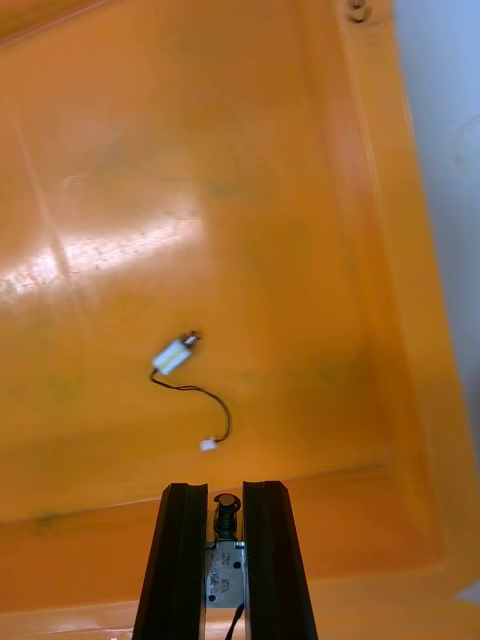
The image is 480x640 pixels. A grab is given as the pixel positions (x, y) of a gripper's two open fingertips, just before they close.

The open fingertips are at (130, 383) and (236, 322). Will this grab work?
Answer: Yes

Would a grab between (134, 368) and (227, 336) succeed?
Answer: Yes

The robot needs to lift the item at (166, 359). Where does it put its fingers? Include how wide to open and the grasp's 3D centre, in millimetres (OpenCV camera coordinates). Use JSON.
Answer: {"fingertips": [[158, 328], [199, 371]], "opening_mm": 33, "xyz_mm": [-29, 22, 218]}

